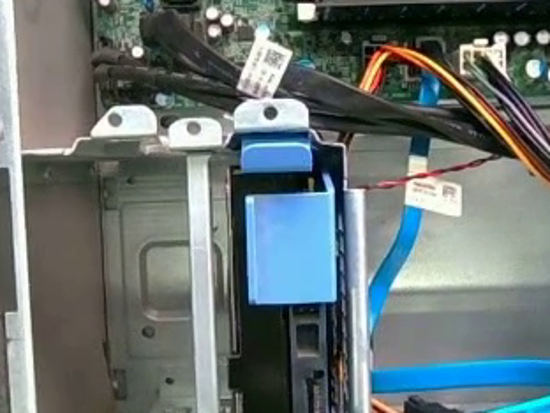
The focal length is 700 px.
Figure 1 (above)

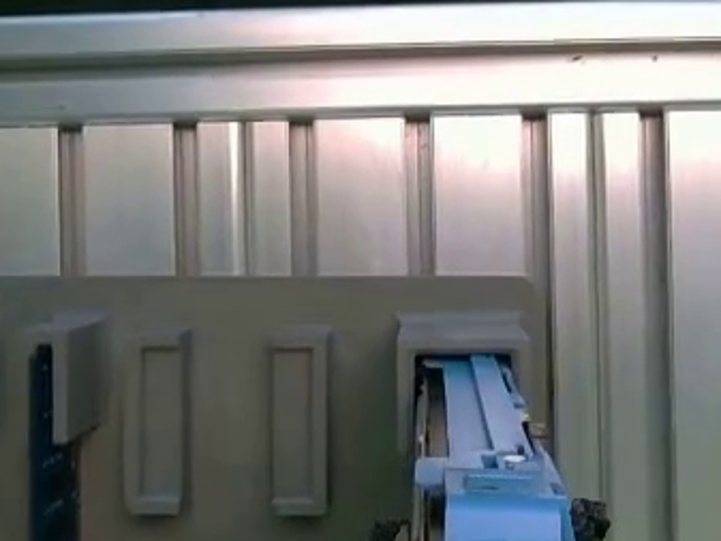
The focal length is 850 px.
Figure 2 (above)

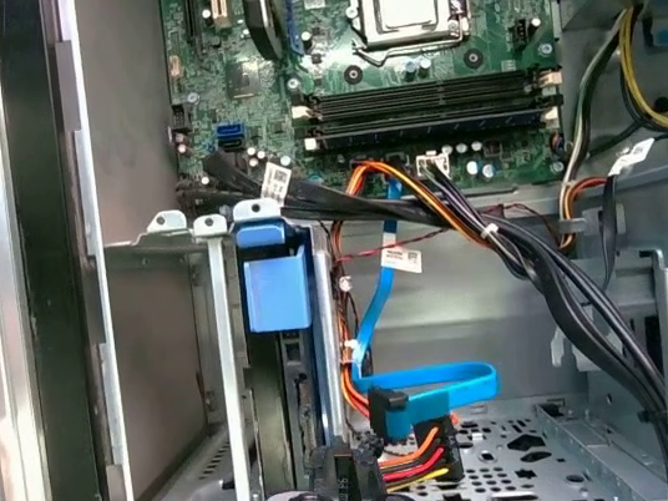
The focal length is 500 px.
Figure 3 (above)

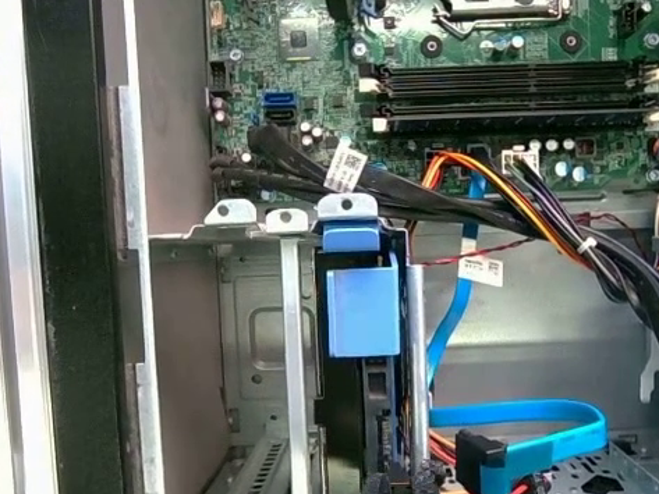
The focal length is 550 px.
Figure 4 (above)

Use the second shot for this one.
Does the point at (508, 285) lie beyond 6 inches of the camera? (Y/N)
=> Y
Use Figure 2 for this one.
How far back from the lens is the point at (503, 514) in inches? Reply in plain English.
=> The point at (503, 514) sits about 5.3 inches away.
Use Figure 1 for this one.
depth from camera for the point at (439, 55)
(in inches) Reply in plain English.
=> 10.3 inches or so.
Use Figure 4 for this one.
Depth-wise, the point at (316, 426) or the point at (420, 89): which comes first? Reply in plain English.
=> It looks like the point at (316, 426) is nearer.
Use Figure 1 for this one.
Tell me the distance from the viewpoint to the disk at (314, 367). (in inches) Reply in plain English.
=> Around 6.8 inches.
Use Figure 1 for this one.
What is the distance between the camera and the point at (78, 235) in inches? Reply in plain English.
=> Somewhere near 11.1 inches.
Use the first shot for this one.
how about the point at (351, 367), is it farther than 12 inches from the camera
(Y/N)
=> N
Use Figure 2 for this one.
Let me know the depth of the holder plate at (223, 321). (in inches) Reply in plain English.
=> It's 11.2 inches away.
